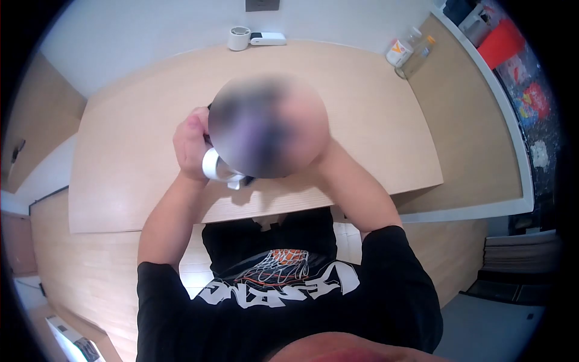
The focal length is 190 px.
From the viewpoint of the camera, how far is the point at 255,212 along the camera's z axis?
33.9cm

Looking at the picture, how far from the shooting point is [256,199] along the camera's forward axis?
1.127 feet

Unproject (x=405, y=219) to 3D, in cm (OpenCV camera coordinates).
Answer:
(43.1, 9.7, 55.6)

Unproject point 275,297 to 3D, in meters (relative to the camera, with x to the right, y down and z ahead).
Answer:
(-0.014, 0.167, 0.264)

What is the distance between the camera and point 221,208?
1.077ft

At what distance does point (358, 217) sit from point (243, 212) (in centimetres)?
20.9

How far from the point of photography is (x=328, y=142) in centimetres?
23.8

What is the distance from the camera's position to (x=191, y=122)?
0.576ft

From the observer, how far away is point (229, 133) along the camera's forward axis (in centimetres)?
18.8

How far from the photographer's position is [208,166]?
0.20m

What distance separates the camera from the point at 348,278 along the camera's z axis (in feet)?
0.87

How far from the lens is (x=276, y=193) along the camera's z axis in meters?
0.35

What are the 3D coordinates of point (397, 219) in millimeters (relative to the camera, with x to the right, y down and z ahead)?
(218, 52, 309)
